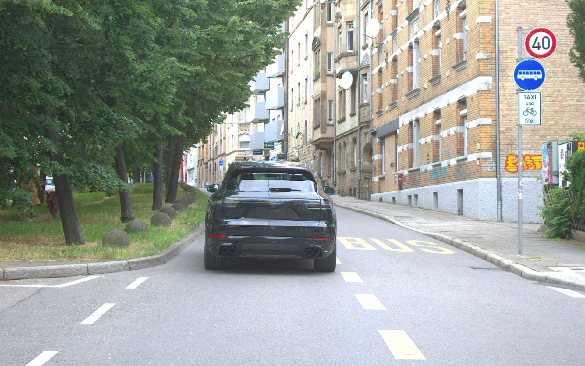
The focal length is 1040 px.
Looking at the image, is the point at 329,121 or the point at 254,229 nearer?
the point at 254,229

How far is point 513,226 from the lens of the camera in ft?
97.0

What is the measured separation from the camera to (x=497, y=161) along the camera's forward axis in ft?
109

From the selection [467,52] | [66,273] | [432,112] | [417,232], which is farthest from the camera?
[432,112]

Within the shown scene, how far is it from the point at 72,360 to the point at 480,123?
89.7 ft

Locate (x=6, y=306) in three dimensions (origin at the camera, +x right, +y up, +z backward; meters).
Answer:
(-3.09, -1.37, -11.33)

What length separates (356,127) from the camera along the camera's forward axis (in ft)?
201

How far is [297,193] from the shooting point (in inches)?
576

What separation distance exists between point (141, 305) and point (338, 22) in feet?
183

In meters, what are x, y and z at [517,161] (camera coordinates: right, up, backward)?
(7.26, 0.57, -33.35)

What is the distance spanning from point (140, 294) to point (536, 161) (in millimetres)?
22771

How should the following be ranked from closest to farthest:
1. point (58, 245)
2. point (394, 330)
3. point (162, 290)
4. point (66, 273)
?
point (394, 330)
point (162, 290)
point (66, 273)
point (58, 245)

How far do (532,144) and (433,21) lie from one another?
32.6 ft

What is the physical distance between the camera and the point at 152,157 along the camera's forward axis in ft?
102

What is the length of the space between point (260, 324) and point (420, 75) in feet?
115

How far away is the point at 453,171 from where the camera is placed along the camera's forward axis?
38076mm

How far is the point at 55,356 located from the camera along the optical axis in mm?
8404

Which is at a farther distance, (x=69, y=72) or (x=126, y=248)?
(x=69, y=72)

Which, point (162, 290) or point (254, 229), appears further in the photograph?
point (254, 229)

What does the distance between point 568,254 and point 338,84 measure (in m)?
46.5

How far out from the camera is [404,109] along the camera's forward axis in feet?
156

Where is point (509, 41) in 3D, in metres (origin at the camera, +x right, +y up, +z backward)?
(6.98, 4.36, -33.33)

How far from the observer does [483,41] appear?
34069 millimetres
